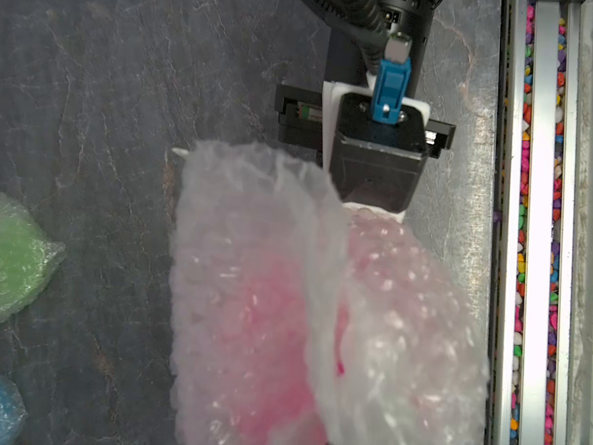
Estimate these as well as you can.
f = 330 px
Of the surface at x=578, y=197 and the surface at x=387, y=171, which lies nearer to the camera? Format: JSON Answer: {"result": "surface at x=387, y=171"}
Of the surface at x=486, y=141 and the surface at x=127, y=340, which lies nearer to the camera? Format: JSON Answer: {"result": "surface at x=486, y=141"}
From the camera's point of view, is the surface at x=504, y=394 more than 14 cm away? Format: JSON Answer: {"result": true}
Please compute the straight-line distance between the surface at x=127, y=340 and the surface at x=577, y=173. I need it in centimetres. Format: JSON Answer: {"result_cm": 42.7}
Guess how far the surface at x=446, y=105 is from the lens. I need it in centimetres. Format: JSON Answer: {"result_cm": 27.8}
